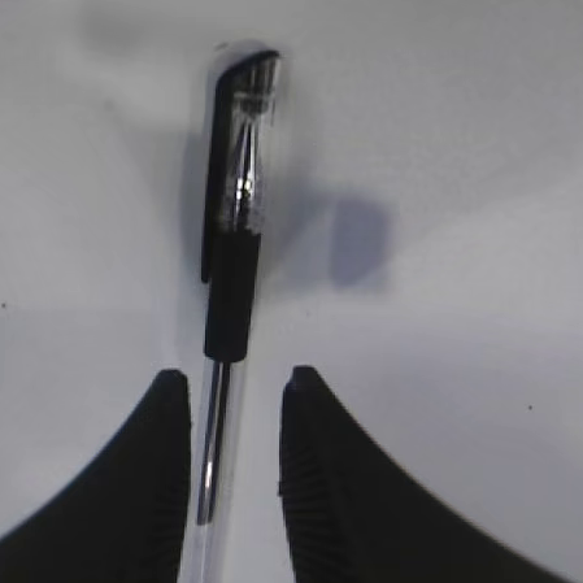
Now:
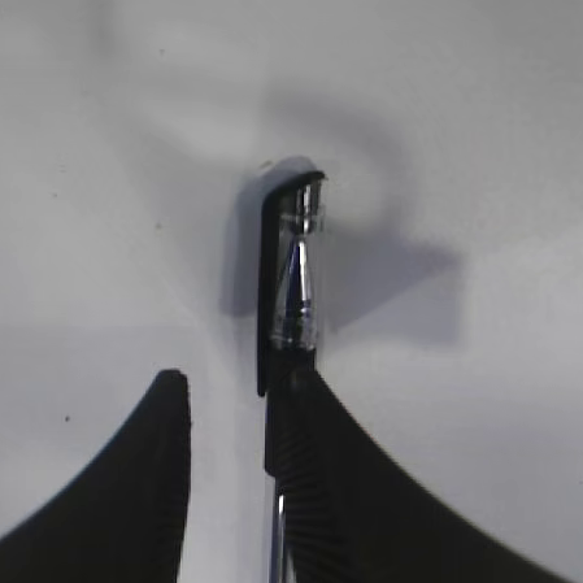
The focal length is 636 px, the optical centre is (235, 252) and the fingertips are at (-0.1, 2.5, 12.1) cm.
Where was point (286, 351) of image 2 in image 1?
[232, 233]
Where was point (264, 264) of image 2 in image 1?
[214, 147]
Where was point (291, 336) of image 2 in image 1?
[238, 218]
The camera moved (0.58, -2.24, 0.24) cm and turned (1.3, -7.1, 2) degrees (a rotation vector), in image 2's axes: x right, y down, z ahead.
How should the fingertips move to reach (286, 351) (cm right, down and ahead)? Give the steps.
Match in image 1: (232, 233)
Lens distortion: small
Without the rotation = (232, 233) rotated by (-1.3, 7.1, -2) degrees = (311, 246)
Parallax in y = 246 - 351 = -105 px
Pixels from centre = 246 - 252 = -6 px
Depth = (focal length × move down - pixels from centre × move ahead) / parallax = (636 × (-2.24) - (-6) × 0.24) / (-105) = (-1424.64 - (-1.44)) / (-105) = -1423.2 / (-105) = 13.6 cm
Right of the camera = (x - centre x) × depth / focal length = (286 - 235) × 13.6 / 636 = 1.1 cm
Down from the camera = (y - centre y) × depth / focal length = (351 - 252) × 13.6 / 636 = 2.1 cm
Offset = (right, down, depth) - fingertips = (1.1, 2.1, 13.6) - (-0.1, 2.5, 12.1) = (1.2, -0.4, 1.5) cm
Between the fingers? maybe
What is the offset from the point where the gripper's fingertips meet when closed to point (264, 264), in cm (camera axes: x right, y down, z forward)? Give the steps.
Match in image 1: (214, 147)
Lens distortion: small
Without the rotation = (214, 147) rotated by (-1.3, 7.1, -2) degrees = (289, 161)
Parallax in y = 161 - 264 = -103 px
Pixels from centre = 161 - 252 = -91 px
Depth = (focal length × move down - pixels from centre × move ahead) / parallax = (636 × (-2.24) - (-91) × 0.24) / (-103) = (-1424.64 - (-21.84)) / (-103) = -1402.8 / (-103) = 13.6 cm
Right of the camera = (x - centre x) × depth / focal length = (264 - 235) × 13.6 / 636 = 0.6 cm
Down from the camera = (y - centre y) × depth / focal length = (264 - 252) × 13.6 / 636 = 0.3 cm
Offset = (right, down, depth) - fingertips = (0.6, 0.3, 13.6) - (-0.1, 2.5, 12.1) = (0.7, -2.2, 1.5) cm
Between the fingers? no
